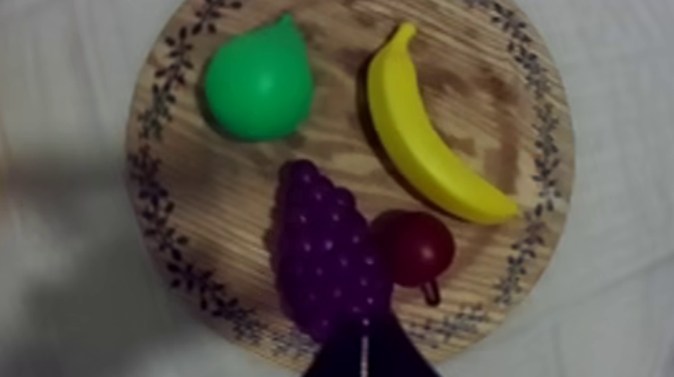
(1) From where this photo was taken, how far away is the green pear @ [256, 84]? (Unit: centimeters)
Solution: Roughly 30.1 centimeters
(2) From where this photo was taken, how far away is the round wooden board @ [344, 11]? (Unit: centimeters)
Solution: Roughly 36.8 centimeters
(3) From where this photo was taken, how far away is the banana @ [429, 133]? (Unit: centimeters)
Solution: Roughly 33.9 centimeters
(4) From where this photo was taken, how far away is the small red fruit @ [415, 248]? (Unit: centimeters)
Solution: Roughly 33.0 centimeters
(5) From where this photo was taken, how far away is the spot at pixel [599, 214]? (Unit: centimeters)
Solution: Roughly 39.8 centimeters
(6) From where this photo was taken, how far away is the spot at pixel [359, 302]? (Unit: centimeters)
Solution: Roughly 31.4 centimeters
